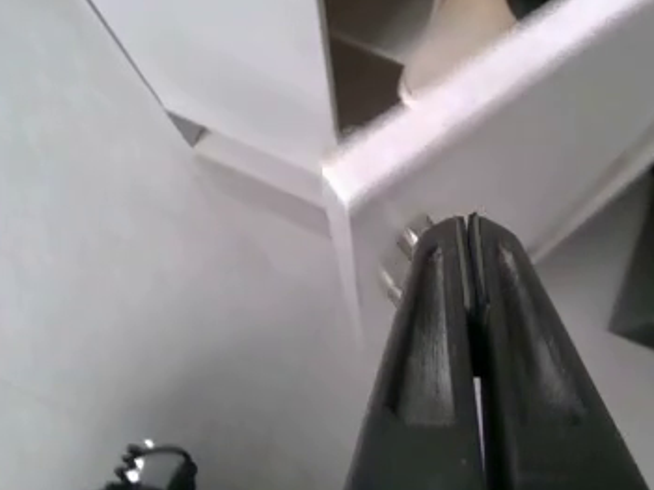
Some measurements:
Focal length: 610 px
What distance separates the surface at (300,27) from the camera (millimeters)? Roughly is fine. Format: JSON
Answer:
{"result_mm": 538}
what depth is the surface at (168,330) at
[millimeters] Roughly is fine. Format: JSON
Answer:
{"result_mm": 1025}
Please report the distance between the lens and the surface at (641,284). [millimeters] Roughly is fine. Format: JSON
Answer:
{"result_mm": 849}
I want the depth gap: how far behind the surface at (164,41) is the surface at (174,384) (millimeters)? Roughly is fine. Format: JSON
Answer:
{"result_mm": 311}
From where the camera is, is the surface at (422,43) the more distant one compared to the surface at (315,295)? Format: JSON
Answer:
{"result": false}
